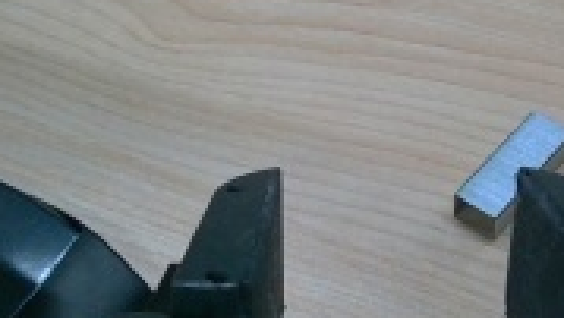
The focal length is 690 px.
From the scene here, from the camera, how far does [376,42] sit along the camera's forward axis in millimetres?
221

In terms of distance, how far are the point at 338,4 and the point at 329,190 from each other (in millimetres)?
80

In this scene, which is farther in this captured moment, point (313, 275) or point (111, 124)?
point (111, 124)

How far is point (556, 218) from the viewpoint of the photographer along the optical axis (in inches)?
3.30

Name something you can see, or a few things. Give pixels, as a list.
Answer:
- small metal staple block (515, 171)

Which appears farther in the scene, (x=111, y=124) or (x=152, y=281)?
(x=111, y=124)

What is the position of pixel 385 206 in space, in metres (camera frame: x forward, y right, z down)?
(0.180, 0.028, 0.013)

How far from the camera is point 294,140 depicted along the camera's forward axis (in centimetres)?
20.1

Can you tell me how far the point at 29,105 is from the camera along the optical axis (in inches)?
9.18

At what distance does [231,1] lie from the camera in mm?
249

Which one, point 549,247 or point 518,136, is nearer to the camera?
point 549,247

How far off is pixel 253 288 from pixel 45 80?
0.187 metres

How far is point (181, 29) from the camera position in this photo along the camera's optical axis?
245mm

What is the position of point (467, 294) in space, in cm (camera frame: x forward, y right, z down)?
(15.9, 4.4, 3.2)

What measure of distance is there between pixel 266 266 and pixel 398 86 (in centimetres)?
13.3

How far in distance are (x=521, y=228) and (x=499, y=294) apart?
69 mm

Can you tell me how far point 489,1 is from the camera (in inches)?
8.80

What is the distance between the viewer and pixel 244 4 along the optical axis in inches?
9.72
